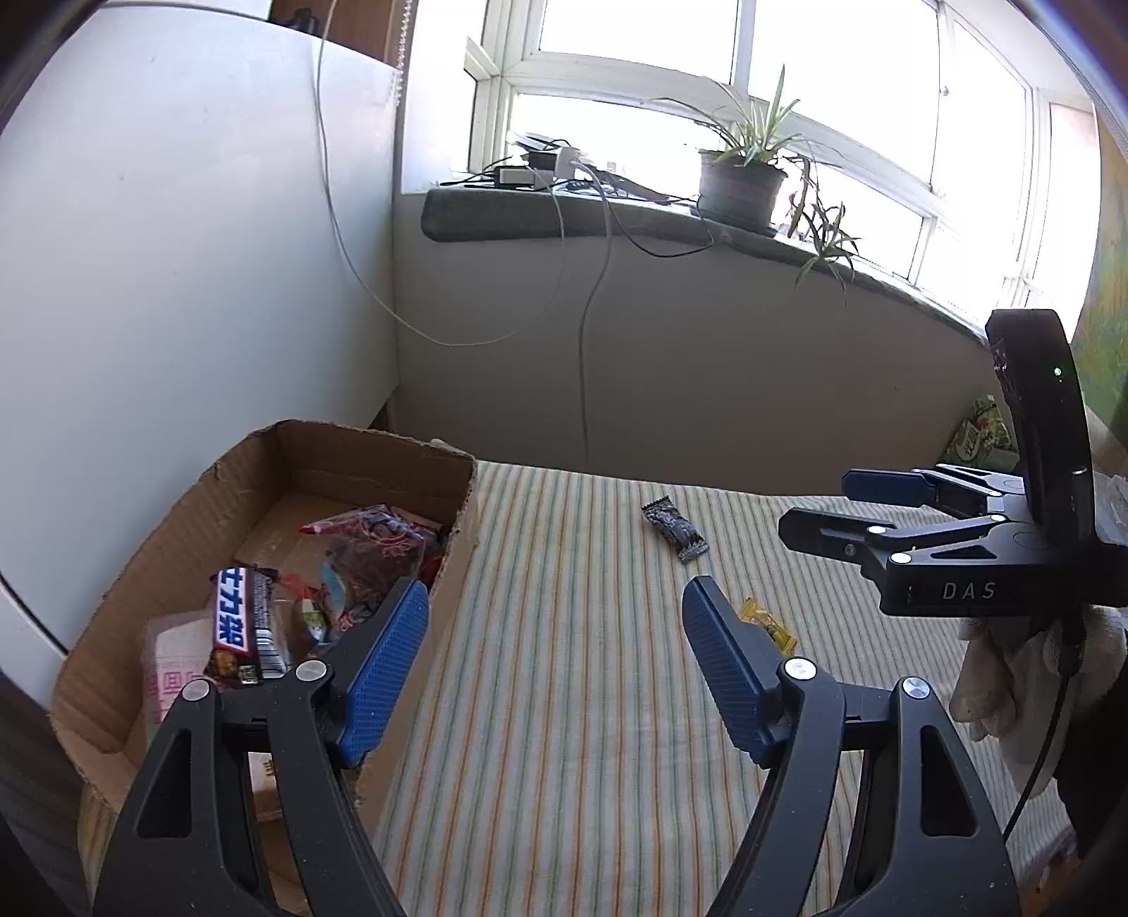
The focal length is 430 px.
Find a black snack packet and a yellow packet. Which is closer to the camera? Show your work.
Black snack packet: at (663, 513), depth ≈ 30.6 cm
Yellow packet: at (761, 612), depth ≈ 25.1 cm
Comparison: 25.1 < 30.6
Answer: yellow packet
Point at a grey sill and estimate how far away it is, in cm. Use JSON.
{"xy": [456, 214], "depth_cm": 52.2}
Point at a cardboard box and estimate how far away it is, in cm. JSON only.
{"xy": [295, 472], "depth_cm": 28.5}
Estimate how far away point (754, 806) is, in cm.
15.2
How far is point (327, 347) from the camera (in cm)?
43.4
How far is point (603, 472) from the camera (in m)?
0.757
